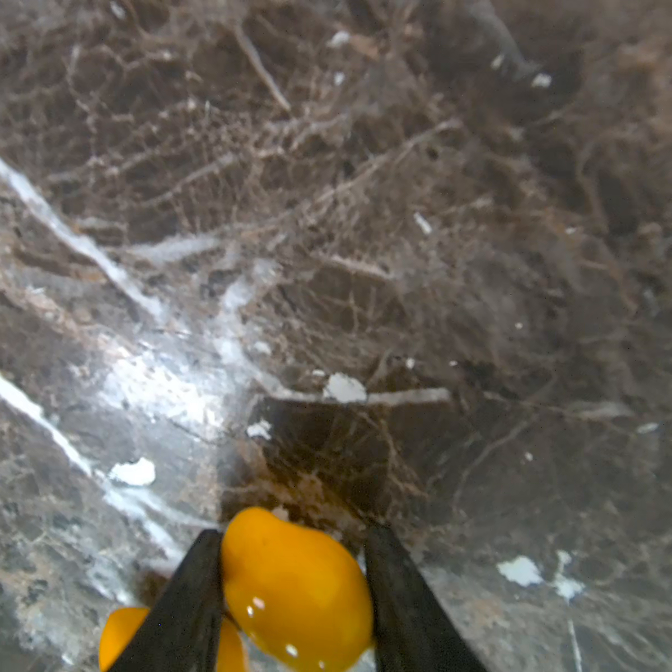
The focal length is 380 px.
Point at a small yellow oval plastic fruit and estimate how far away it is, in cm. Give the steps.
Pixel: (295, 589)
Edges: (222, 546), (371, 641)
Span in pixels = √((371 − 222)² + (641 − 546)²) = 177 px
Real span ≈ 3.7 cm
Distance from the camera = focal length × real span ÷ span in pixels = 380 × 3.7 ÷ 177 = 7.9 cm
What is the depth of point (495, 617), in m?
0.099
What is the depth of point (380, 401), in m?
0.089
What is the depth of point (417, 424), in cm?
9.0
